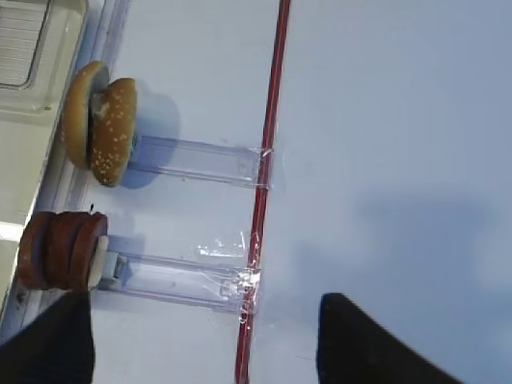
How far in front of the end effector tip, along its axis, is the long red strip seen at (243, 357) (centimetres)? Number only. 21.0
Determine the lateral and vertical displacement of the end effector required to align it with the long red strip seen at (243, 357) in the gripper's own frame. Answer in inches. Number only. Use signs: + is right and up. [1.3, -7.4]
